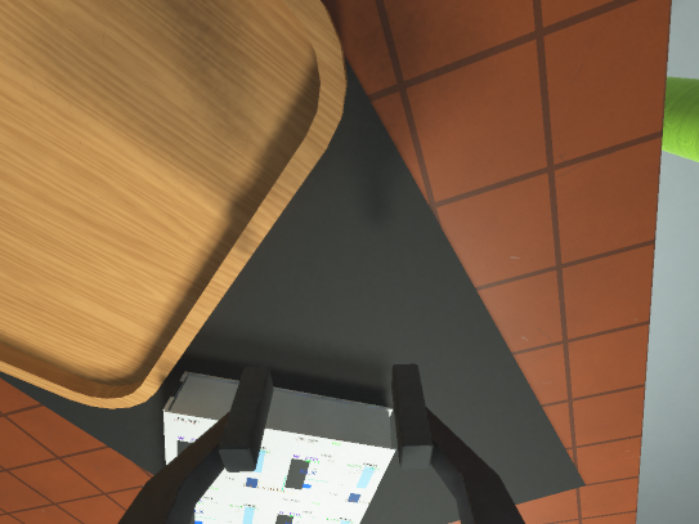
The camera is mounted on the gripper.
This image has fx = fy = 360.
camera range to the book at (x=296, y=462) (cm)	20
the spot at (x=608, y=516) depth (cm)	26
the book at (x=296, y=462) distance from the spot at (x=178, y=314) (cm)	10
direct distance the spot at (x=608, y=516)–the spot at (x=400, y=102) (cm)	33
sensor-to-spot at (x=457, y=331) distance (cm)	18
